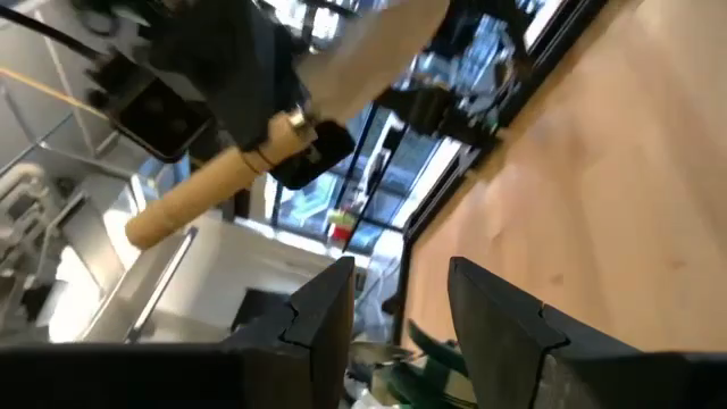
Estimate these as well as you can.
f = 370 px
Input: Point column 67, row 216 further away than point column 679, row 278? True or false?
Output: true
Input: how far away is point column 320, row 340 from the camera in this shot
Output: 6.4 centimetres
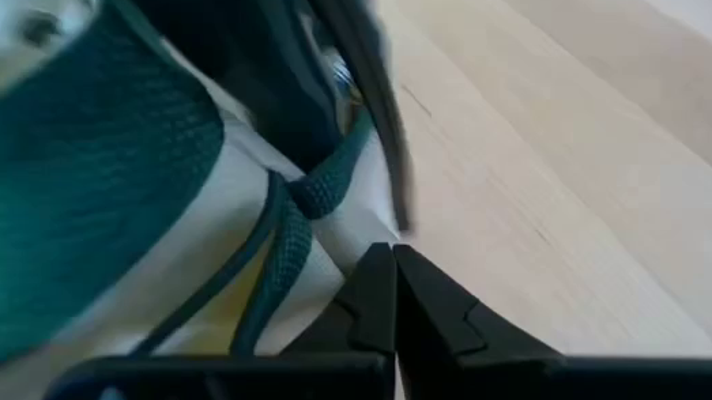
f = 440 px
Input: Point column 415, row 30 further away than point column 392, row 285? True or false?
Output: true
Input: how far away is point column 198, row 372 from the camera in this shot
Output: 3.4 centimetres
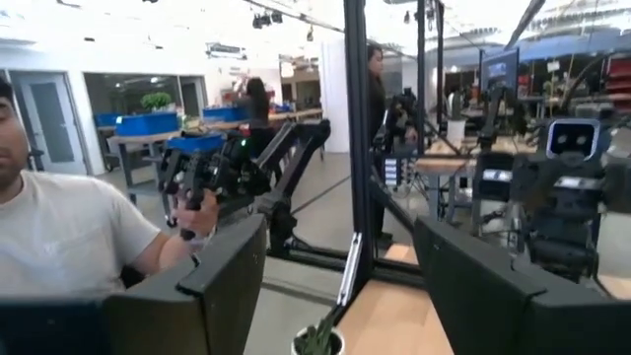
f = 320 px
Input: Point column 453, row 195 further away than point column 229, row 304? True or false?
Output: true
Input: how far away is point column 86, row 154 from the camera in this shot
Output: 484.7 centimetres
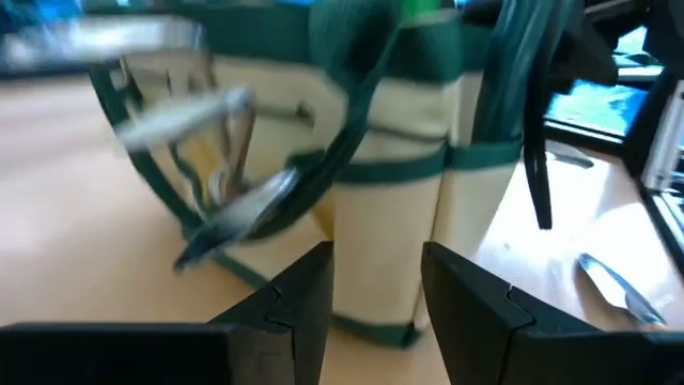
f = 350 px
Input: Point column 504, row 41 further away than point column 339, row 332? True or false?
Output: false
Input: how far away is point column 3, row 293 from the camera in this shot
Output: 17.5 centimetres
